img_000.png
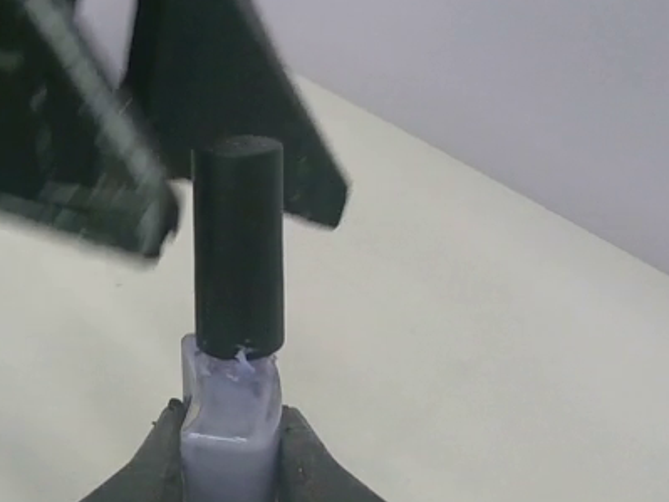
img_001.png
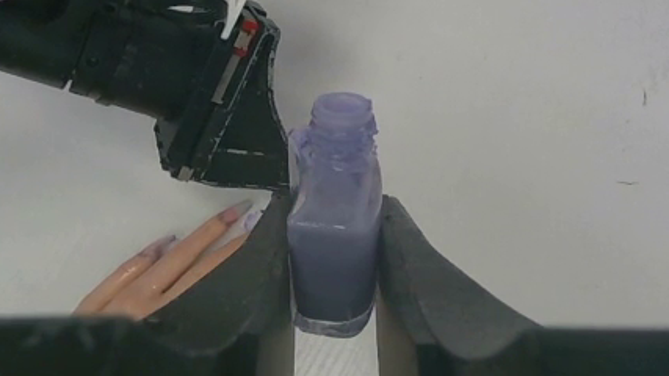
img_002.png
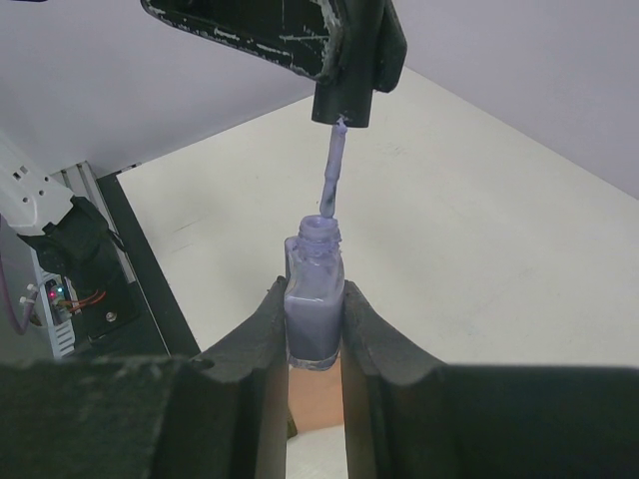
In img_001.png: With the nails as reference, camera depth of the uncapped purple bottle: closer.
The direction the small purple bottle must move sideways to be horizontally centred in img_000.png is right.
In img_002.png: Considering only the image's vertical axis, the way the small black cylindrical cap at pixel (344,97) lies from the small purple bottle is up.
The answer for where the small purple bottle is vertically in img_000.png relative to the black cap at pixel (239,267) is down.
